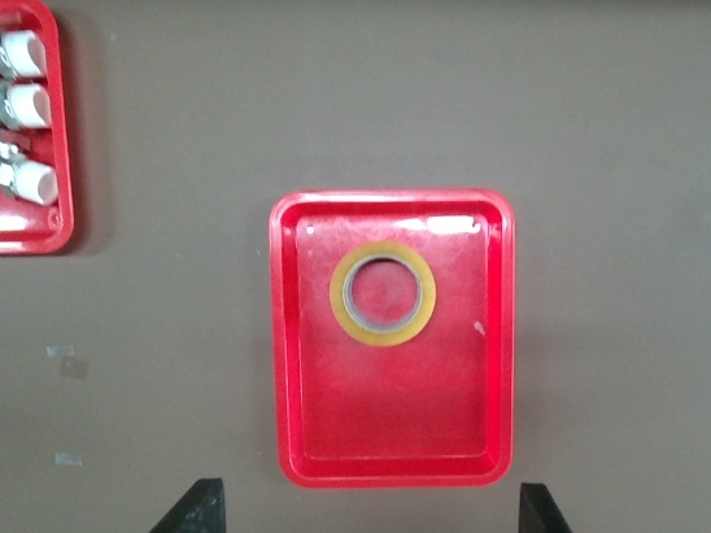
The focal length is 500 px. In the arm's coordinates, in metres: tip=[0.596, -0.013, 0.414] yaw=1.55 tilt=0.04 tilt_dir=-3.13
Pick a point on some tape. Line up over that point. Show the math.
Tape: at (378, 335)
Where the gripper would land: (396, 341)
Offset right in the image ~ -0.019 m
Offset up in the image ~ 0.007 m
Image right, in the arm's axes = (cos(yaw), sin(yaw)) = (cos(1.55), sin(1.55)) = (0.021, 1.000)
Image up, in the arm's axes = (-sin(yaw), cos(yaw)) = (-1.000, 0.021)
Move = offset right * image right + offset up * image up = -0.019 * (0.021, 1.000) + 0.007 * (-1.000, 0.021) = (-0.007, -0.019) m
Goal = tip + move = (0.596, -0.013) + (-0.007, -0.019) = (0.589, -0.032) m
Length of the move = sqrt((-0.007)**2 + (-0.019)**2) = 0.02025 m
Lined up to begin with (within 0.02 m)? 0.02025 >= 0.02, so no
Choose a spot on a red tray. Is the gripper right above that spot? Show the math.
Red tray: at (393, 287)
Where the gripper would land: (396, 341)
Offset right in the image ~ -0.003 m
Offset up in the image ~ 0.056 m
Image right, in the arm's axes = (cos(yaw), sin(yaw)) = (cos(1.55), sin(1.55)) = (0.021, 1.000)
Image up, in the arm's axes = (-sin(yaw), cos(yaw)) = (-1.000, 0.021)
Move = offset right * image right + offset up * image up = -0.003 * (0.021, 1.000) + 0.056 * (-1.000, 0.021) = (-0.056, -0.002) m
Goal = tip + move = (0.596, -0.013) + (-0.056, -0.002) = (0.540, -0.015) m
Length of the move = sqrt((-0.056)**2 + (-0.002)**2) = 0.056 m
Lined up (within 0.02 m)? 0.056 >= 0.02, so no
